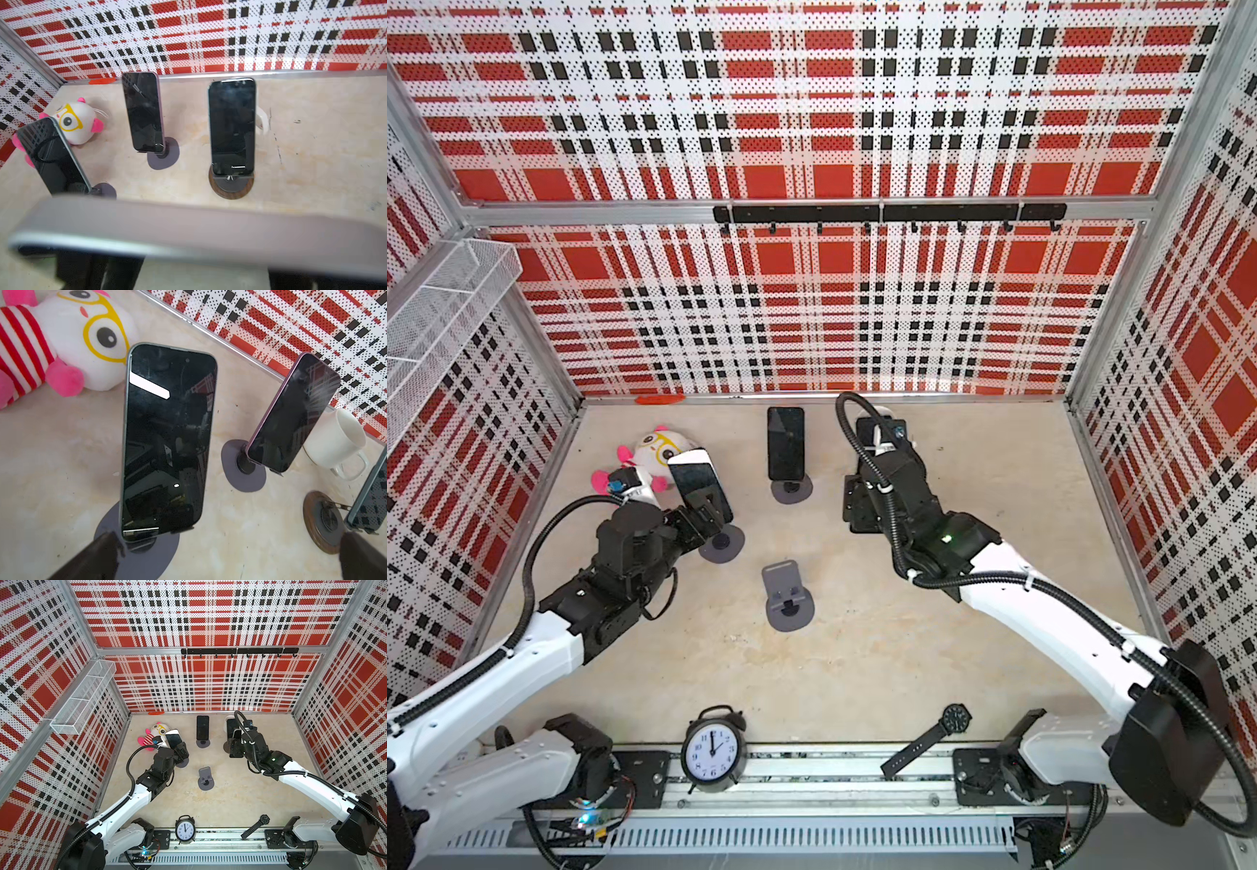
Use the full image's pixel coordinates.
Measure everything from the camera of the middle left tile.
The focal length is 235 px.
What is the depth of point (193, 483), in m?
0.208
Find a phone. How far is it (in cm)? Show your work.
Position in the image: (167, 441)
Edge pixels: (160, 535), (174, 347)
Size in the image = √((174 - 160)² + (535 - 347)²) = 189 px
True size ≈ 14.7 cm
Distance = focal length × true size / size in the image = 235 × 14.7 / 189 = 18.3 cm
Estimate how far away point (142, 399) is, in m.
0.169
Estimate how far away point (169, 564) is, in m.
0.252
